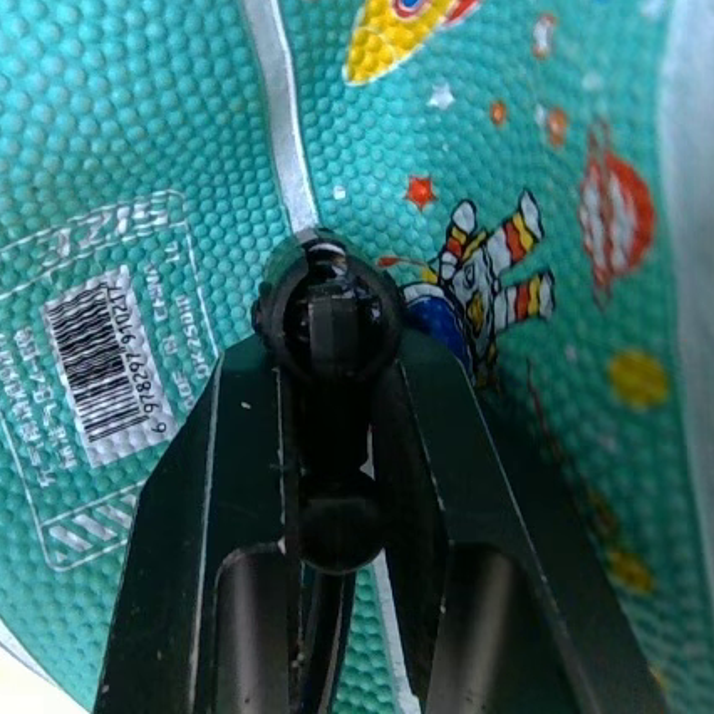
1. How wide should I open the fingers to get around the white barcode label?
0.013 m.
2. Camera distance of the white barcode label?
0.092 m.
3. Length of the white barcode label?
0.025 m.
